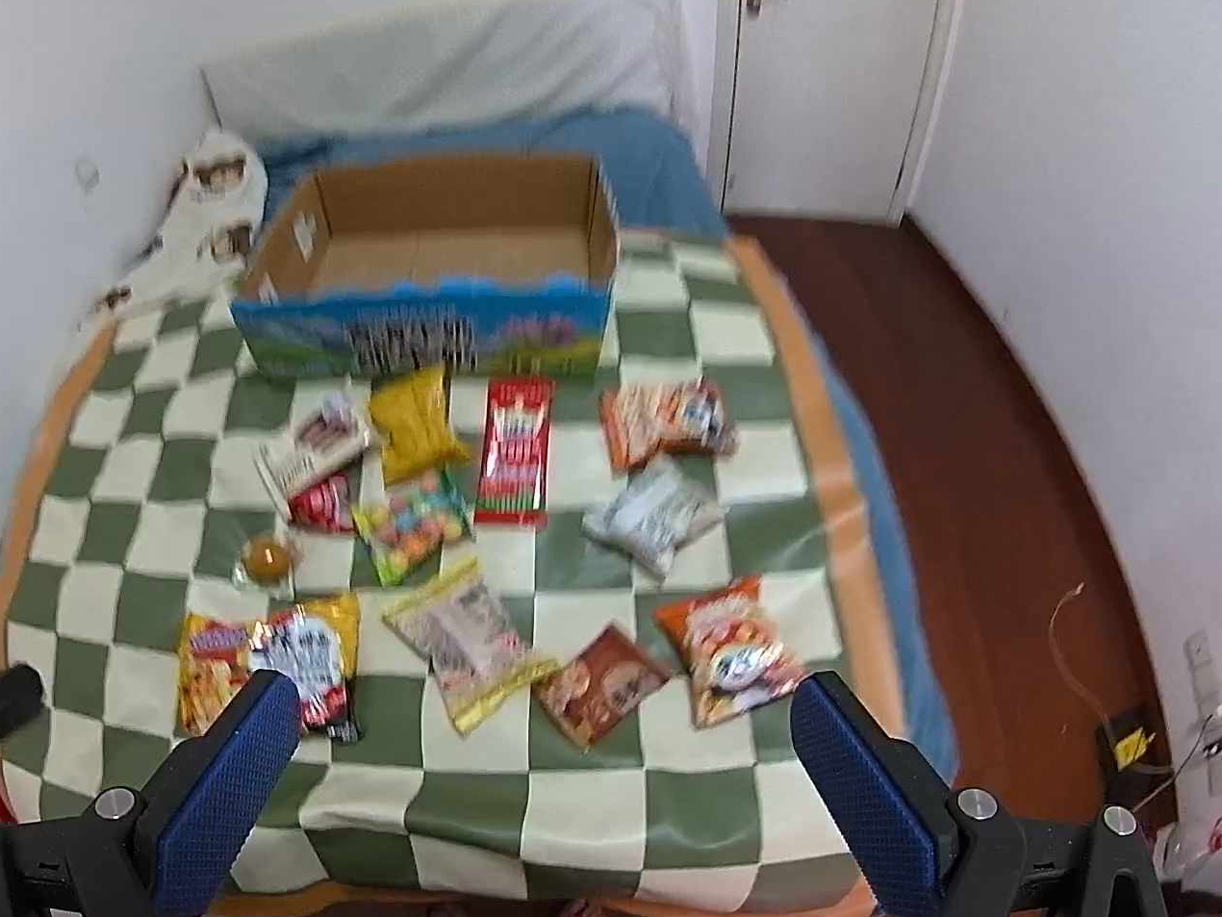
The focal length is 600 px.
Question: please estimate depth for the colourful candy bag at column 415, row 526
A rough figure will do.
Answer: That's 48 centimeters.

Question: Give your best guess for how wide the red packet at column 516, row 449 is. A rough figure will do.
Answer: roughly 6 centimeters

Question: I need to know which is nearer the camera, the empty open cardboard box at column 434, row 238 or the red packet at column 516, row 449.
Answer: The red packet, it seems.

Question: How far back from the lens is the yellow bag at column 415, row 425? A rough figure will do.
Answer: I'd say 51 centimeters.

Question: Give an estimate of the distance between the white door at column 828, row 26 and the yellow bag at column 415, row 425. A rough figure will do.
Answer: Close to 201 centimeters.

